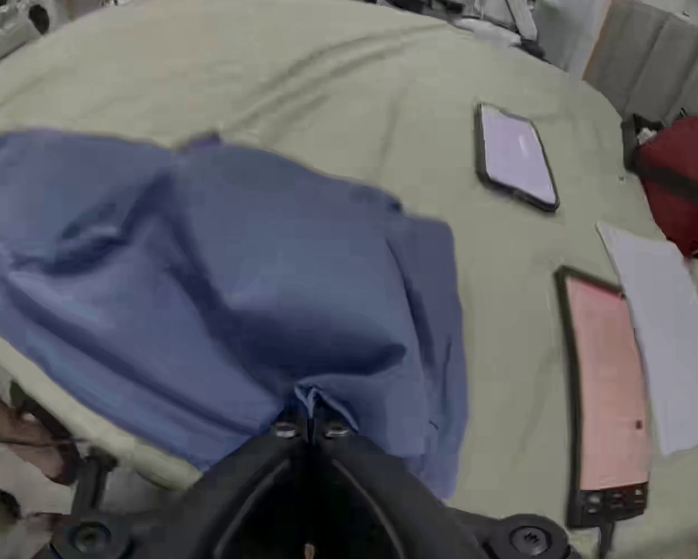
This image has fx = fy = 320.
Is the camera more than 20 cm away from the spot at pixel (421,75)? Return a boolean. -> true
Guess how far the spot at pixel (143,96) is from the lens. Measure in centimetres. A rough figure will do. -> 25 cm
Determine the distance from the spot at pixel (143,96) to the spot at pixel (469,36). Measure in centimetres. A rough figure will do. -> 79 cm
Give the depth of the spot at pixel (491,397) relative to the camera. Measure in centimetres. A rough figure will do. -> 14 cm
